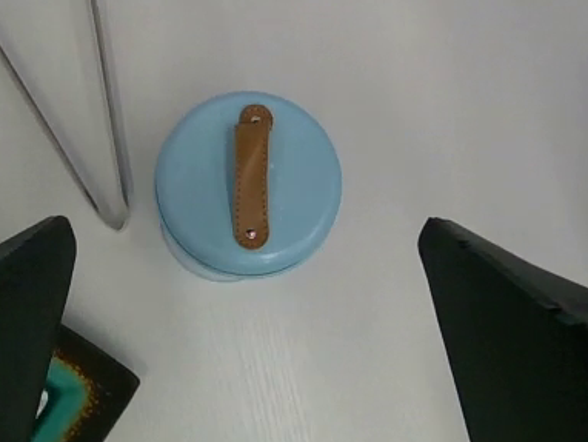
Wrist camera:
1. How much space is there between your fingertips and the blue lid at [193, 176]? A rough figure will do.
0.19 meters
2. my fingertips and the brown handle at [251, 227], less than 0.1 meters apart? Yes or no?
No
